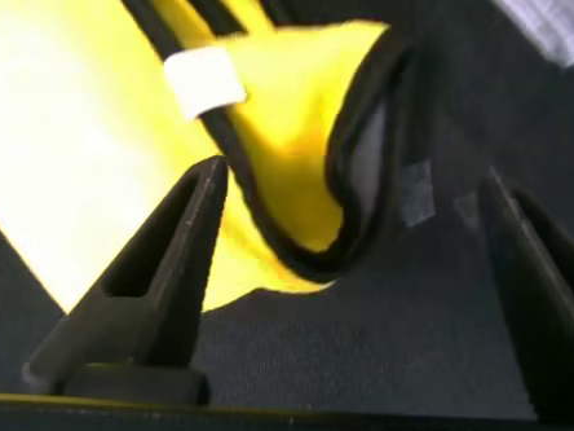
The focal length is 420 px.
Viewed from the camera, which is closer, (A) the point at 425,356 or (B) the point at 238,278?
(B) the point at 238,278

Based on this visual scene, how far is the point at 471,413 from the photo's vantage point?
0.21 meters

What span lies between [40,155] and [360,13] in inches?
5.81

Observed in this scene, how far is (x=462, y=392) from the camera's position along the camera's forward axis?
212mm

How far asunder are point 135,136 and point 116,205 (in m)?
0.03

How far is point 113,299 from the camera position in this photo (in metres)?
0.09

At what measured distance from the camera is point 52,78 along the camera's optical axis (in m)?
0.16

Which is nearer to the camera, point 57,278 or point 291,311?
point 57,278

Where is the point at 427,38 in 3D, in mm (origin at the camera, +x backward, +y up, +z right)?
(-185, 80, 64)

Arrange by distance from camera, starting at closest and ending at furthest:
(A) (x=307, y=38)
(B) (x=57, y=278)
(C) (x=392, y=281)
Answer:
(A) (x=307, y=38)
(B) (x=57, y=278)
(C) (x=392, y=281)

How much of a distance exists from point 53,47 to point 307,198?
108 millimetres

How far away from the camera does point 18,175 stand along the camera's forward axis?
0.17 metres

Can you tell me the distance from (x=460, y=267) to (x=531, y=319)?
0.11 metres

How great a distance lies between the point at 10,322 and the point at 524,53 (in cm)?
29.5

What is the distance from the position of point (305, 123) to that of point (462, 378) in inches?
6.13

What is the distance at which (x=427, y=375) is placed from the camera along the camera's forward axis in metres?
0.21

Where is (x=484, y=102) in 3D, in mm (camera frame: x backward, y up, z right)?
(-188, 52, 91)

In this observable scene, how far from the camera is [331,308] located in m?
0.21

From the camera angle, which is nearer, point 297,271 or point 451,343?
point 297,271

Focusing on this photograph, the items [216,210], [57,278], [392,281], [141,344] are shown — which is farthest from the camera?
[392,281]

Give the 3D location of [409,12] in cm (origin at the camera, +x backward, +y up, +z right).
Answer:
(-18.4, 9.1, 5.5)

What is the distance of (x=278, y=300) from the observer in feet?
0.71

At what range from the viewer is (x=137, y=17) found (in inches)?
6.26
